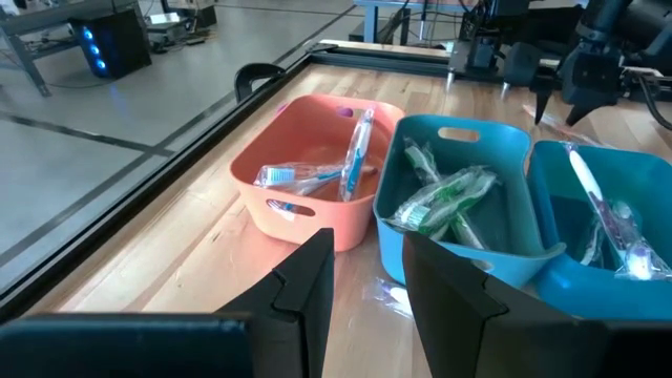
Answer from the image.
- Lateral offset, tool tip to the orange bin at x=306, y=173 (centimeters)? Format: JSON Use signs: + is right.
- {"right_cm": -4.4}
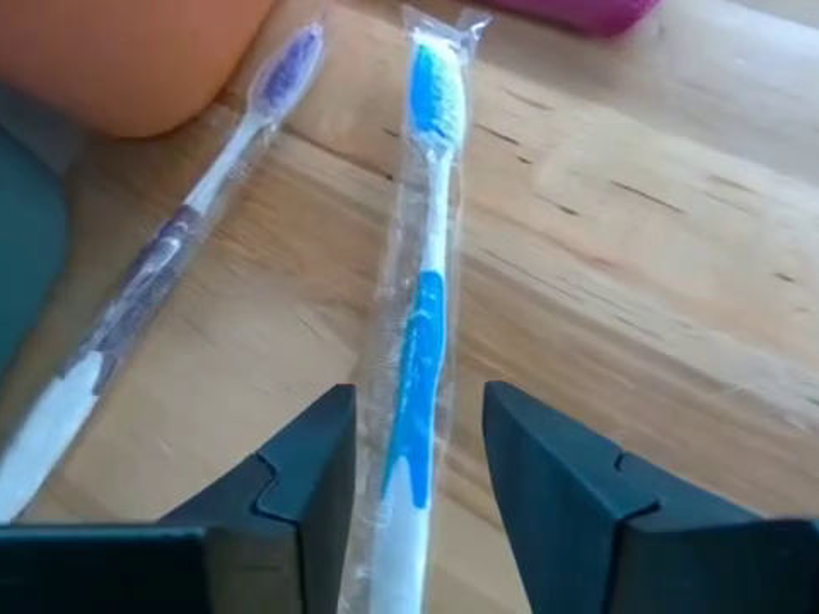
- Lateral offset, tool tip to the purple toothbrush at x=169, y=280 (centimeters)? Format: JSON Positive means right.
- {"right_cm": -7.3}
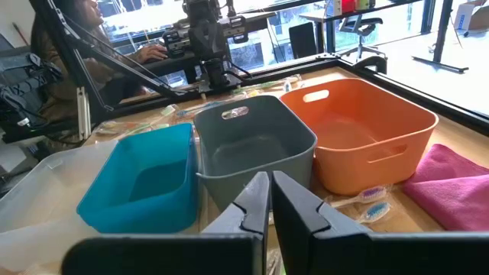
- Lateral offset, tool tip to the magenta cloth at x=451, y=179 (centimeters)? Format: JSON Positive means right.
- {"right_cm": 20.0}
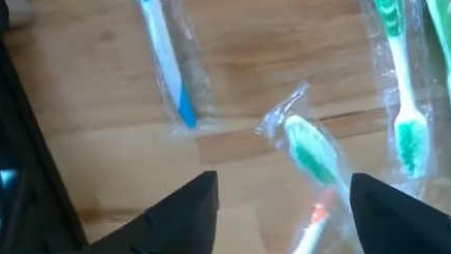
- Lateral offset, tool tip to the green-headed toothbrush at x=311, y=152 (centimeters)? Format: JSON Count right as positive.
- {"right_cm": 1.4}
